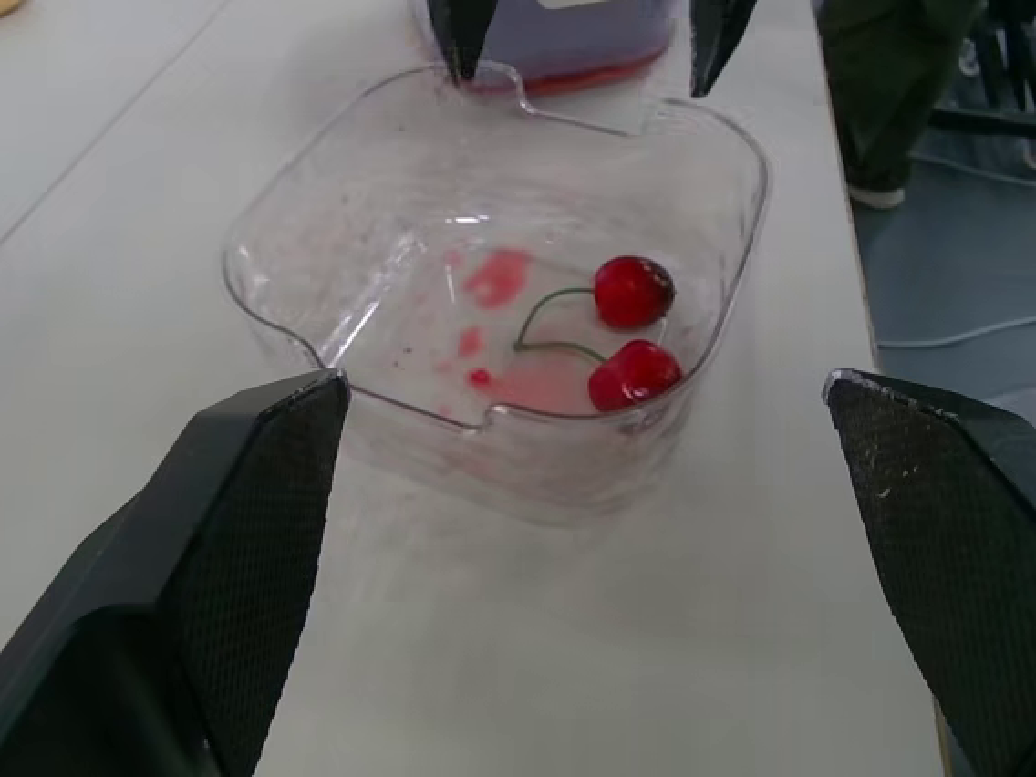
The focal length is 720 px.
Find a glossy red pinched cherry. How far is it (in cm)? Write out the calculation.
Pixel: (633, 285)
Endpoints: (594, 299), (671, 284)
Size in the image = sqrt((671 - 594)**2 + (299 - 284)**2) = 78 px
Physical size ~ 3.0 cm
Depth = focal length * physical size / size in the image = 720 * 3.0 / 78 = 27.7 cm
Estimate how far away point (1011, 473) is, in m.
0.066
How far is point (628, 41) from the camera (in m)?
0.394
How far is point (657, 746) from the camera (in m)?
0.180
